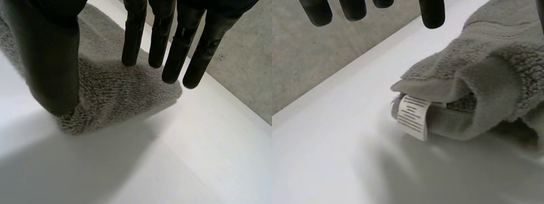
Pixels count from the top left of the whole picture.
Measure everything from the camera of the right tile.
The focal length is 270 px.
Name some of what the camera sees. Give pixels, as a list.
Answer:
- white label (413,115)

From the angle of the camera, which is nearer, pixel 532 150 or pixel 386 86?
pixel 532 150

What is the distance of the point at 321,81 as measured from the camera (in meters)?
0.68

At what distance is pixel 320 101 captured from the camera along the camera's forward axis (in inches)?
23.06

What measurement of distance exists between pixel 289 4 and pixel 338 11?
10.7 cm

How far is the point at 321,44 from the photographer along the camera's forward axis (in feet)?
2.17

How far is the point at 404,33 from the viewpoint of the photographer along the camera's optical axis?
68.4 centimetres

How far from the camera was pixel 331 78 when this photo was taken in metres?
0.67

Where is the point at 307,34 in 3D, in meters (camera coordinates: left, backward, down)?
(0.236, -0.643, -0.162)

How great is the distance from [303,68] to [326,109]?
0.18 meters

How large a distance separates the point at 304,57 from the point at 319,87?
0.262ft

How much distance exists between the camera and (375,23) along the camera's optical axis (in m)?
0.70

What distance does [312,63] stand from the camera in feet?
2.17

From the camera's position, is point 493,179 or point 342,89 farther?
point 342,89

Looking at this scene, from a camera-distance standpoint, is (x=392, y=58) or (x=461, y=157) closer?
(x=461, y=157)

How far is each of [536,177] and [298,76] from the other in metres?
0.57

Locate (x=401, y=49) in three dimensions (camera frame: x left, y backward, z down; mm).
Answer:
(14, -605, -120)

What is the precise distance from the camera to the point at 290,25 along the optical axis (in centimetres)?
62.5
